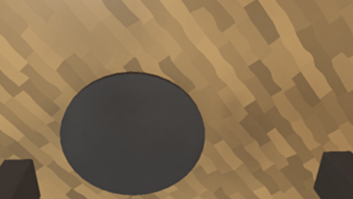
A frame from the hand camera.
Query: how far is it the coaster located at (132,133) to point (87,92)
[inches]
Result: 1.6 inches.
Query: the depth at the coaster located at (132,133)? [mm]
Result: 197 millimeters.
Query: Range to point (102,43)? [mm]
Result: 171 millimeters.
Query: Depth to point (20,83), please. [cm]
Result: 17.7 centimeters.
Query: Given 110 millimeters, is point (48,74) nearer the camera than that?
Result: No.
